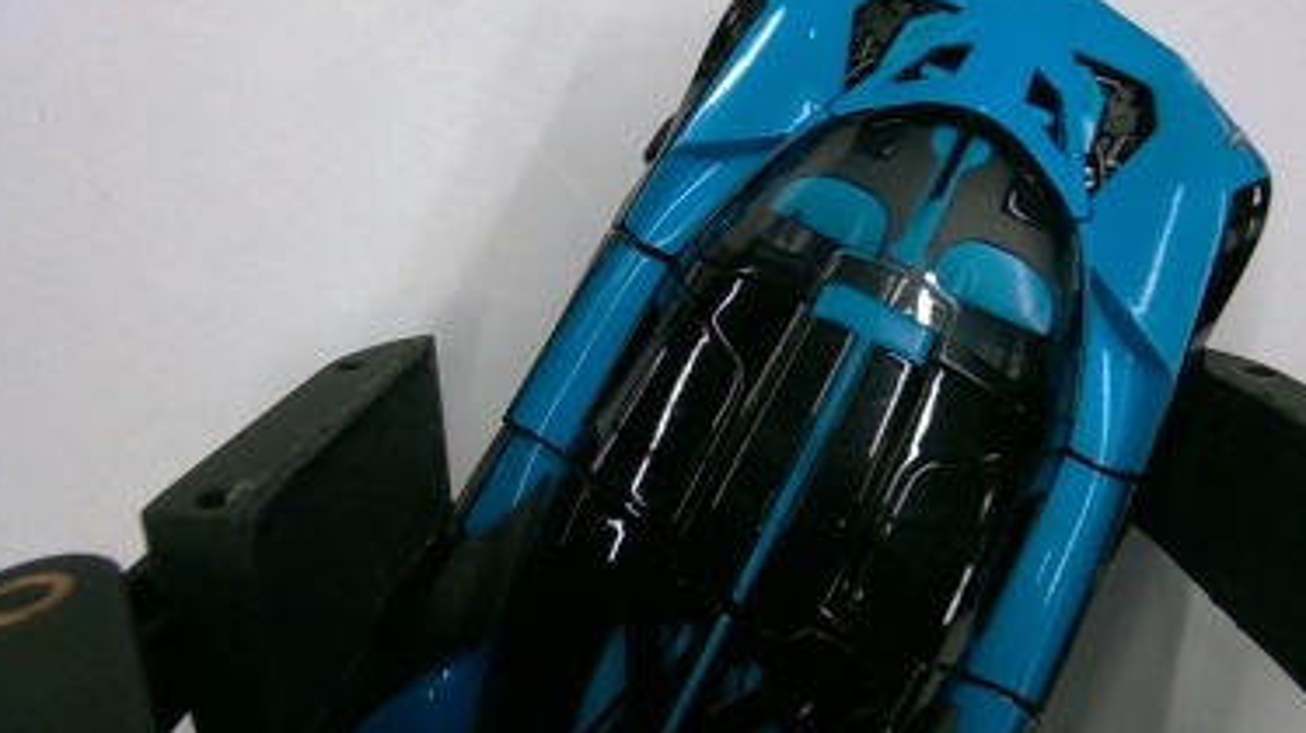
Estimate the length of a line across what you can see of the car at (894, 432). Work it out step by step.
Actual span ≈ 5.5 cm
Endpoints: (581, 290), (1115, 533)
Span in pixels = √((1115 − 581)² + (533 − 290)²) = 587 px
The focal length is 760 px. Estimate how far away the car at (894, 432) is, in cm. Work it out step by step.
Depth = focal length × actual span / span in pixels = 760 × 5.5 / 587 = 7.1 cm
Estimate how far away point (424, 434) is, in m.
0.083
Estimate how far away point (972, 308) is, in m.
0.070
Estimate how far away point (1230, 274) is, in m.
0.075
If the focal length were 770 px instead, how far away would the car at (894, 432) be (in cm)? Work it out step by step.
Depth = focal length × actual span / span in pixels = 770 × 5.5 / 587 = 7.2 cm
